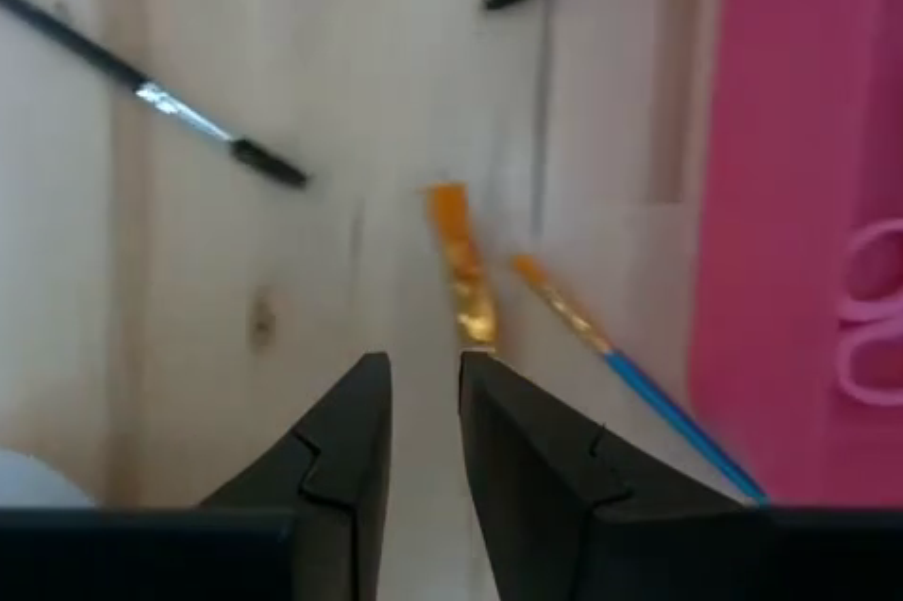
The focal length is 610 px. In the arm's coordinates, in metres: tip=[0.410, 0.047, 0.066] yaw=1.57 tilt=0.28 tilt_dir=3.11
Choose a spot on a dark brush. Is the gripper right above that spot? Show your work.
Dark brush: at (102, 57)
Going straight down, the gripper lands at: (404, 314)
Gap right in the picture ~ -0.087 m
Gap up in the picture ~ 0.076 m
Picture right, in the arm's axes = (cos(yaw), sin(yaw)) = (cos(1.57), sin(1.57)) = (0.001, 1.000)
Picture up, in the arm's axes = (-sin(yaw), cos(yaw)) = (-1.000, 0.001)
Move = gap right * picture right + gap up * picture up = -0.087 * (0.001, 1.000) + 0.076 * (-1.000, 0.001) = (-0.076, -0.087) m
Target = tip + move = (0.410, 0.047) + (-0.076, -0.087) = (0.334, -0.040) m
Length of the move = sqrt((-0.076)**2 + (-0.087)**2) = 0.116 m
Lined up (within 0.02 m)? 0.116 >= 0.02, so no
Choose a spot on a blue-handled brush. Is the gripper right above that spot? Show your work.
Blue-handled brush: at (635, 380)
Going straight down, the gripper lands at: (404, 314)
Gap right in the picture ~ 0.071 m
Gap up in the picture ~ -0.022 m
Picture right, in the arm's axes = (cos(yaw), sin(yaw)) = (cos(1.57), sin(1.57)) = (0.001, 1.000)
Picture up, in the arm's axes = (-sin(yaw), cos(yaw)) = (-1.000, 0.001)
Move = gap right * picture right + gap up * picture up = 0.071 * (0.001, 1.000) + (-0.022) * (-1.000, 0.001) = (0.022, 0.071) m
Target = tip + move = (0.410, 0.047) + (0.022, 0.071) = (0.432, 0.118) m
Length of the move = sqrt(0.022**2 + 0.071**2) = 0.074 m
Lined up (within 0.02 m)? 0.074 >= 0.02, so no
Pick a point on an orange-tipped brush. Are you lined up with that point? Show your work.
Orange-tipped brush: at (461, 273)
Going straight down, the gripper lands at: (404, 314)
Gap right in the picture ~ 0.017 m
Gap up in the picture ~ 0.012 m
Picture right, in the arm's axes = (cos(yaw), sin(yaw)) = (cos(1.57), sin(1.57)) = (0.001, 1.000)
Picture up, in the arm's axes = (-sin(yaw), cos(yaw)) = (-1.000, 0.001)
Move = gap right * picture right + gap up * picture up = 0.017 * (0.001, 1.000) + 0.012 * (-1.000, 0.001) = (-0.012, 0.017) m
Target = tip + move = (0.410, 0.047) + (-0.012, 0.017) = (0.398, 0.064) m
Length of the move = sqrt((-0.012)**2 + 0.017**2) = 0.021 m
Lined up (within 0.02 m)? 0.021 >= 0.02, so no
